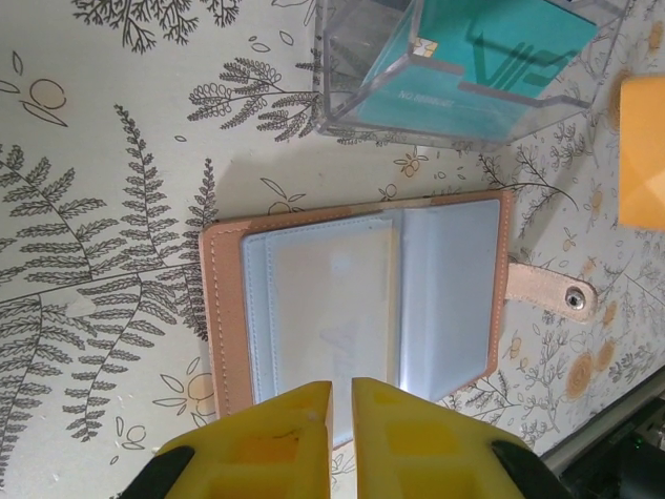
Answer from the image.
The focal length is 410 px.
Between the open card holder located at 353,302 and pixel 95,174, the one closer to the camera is pixel 95,174.
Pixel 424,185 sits 18.4 cm from the camera.
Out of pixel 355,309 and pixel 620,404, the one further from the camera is pixel 620,404.
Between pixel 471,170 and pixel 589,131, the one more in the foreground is pixel 471,170.
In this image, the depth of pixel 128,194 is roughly 11.9 cm.
